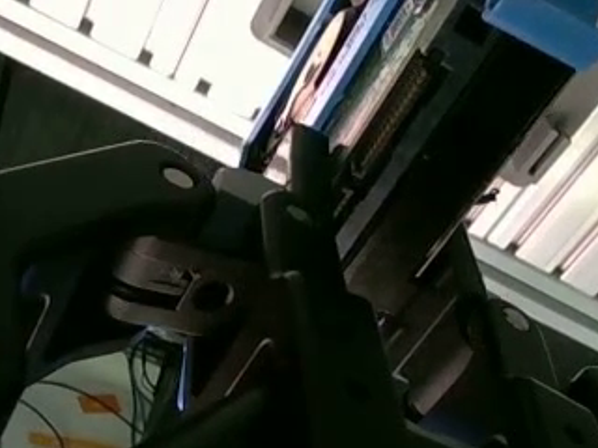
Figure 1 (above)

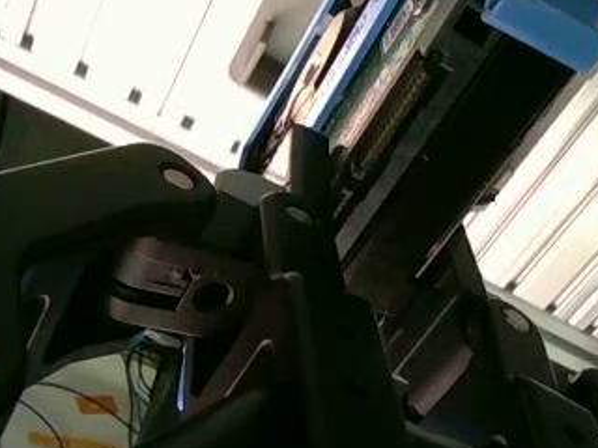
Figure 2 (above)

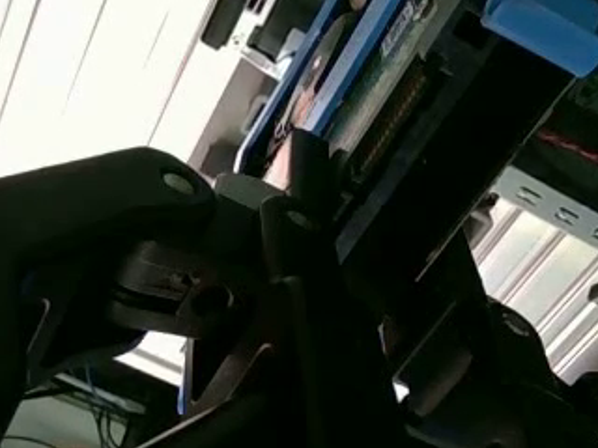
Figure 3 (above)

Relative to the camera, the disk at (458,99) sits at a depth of 12.1 cm.
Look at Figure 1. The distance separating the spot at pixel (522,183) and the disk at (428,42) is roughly 37.4 cm.
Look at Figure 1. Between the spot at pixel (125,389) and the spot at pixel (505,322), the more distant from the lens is the spot at pixel (125,389).
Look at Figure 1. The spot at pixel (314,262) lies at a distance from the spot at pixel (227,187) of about 2.4 cm.
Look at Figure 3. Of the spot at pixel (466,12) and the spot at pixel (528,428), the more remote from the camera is the spot at pixel (466,12).
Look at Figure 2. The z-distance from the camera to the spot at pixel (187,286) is 11.8 cm.
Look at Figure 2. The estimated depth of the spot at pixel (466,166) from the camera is 13.5 cm.
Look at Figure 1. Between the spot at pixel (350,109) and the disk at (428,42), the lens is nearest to the disk at (428,42).
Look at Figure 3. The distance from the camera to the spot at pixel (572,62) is 11.2 cm.
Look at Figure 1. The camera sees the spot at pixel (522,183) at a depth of 48.4 cm.
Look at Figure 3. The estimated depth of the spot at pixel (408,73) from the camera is 13.0 cm.
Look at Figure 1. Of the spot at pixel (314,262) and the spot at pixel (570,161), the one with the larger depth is the spot at pixel (570,161).
